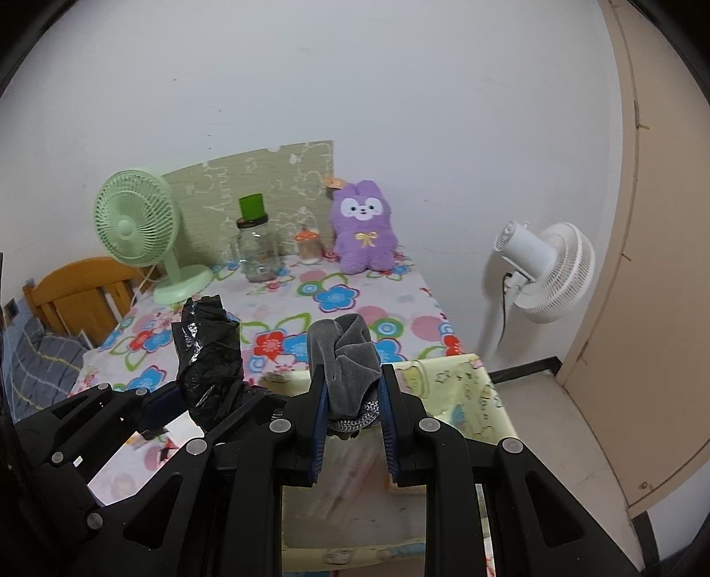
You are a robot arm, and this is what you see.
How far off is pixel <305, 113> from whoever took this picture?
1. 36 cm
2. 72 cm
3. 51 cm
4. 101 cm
3
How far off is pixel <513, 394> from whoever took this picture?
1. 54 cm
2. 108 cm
2
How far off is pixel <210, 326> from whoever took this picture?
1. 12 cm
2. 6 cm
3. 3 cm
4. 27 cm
1
